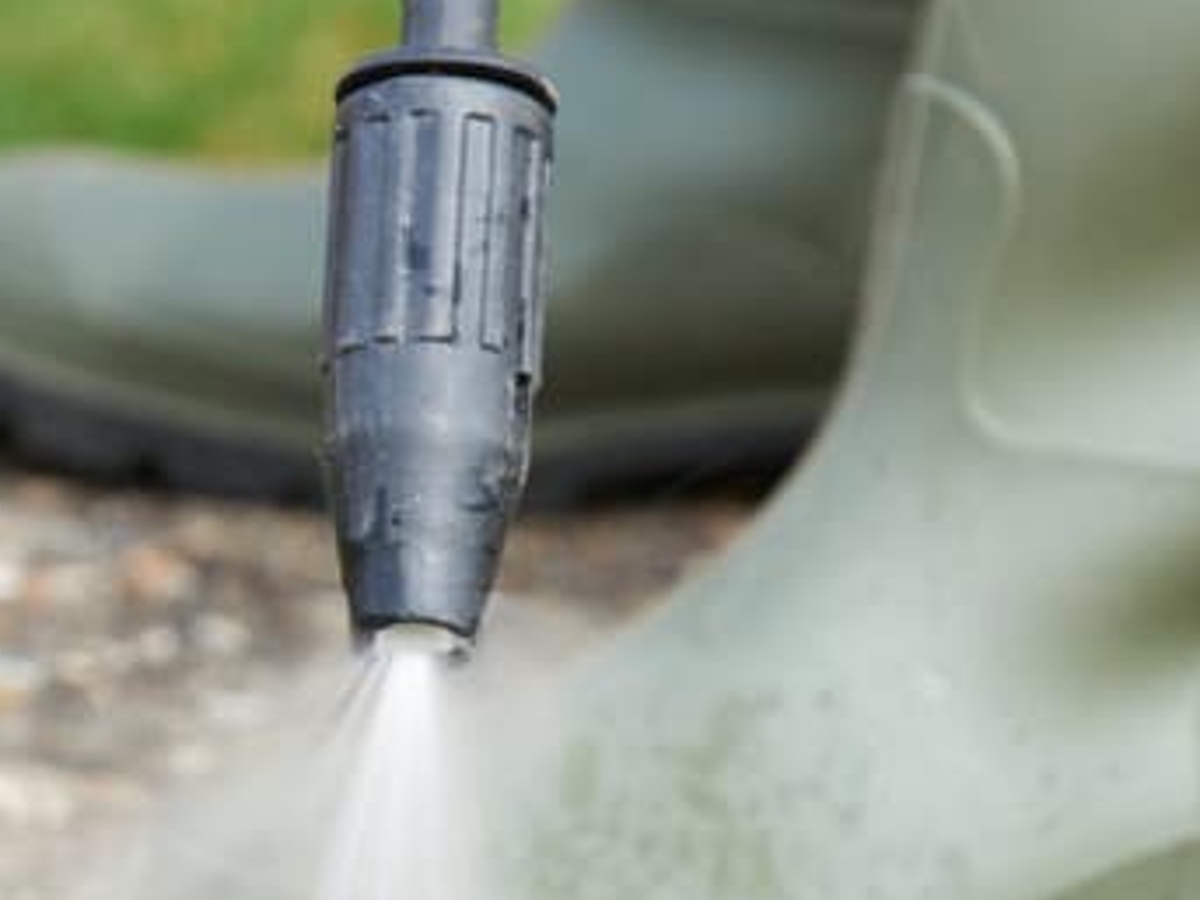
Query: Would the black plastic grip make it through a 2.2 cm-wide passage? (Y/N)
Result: N
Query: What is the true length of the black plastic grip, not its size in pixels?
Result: About 9.9 cm
